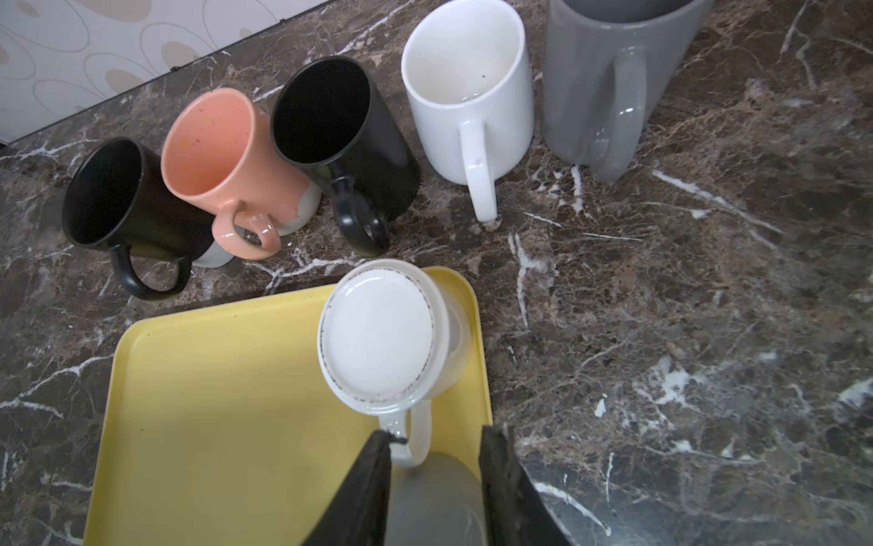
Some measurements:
Query: Does moving the gripper forward 6 inches result in the fingertips stopping short of the black mug seen at (334, 133)?
Result: Yes.
Query: So if the white mug seen at (395, 334) were to go to where the black mug seen at (334, 133) is, what's that move in the camera's left/right, up/down and forward/back?
Result: Left: 2 inches; up: 6 inches; forward: 4 inches.
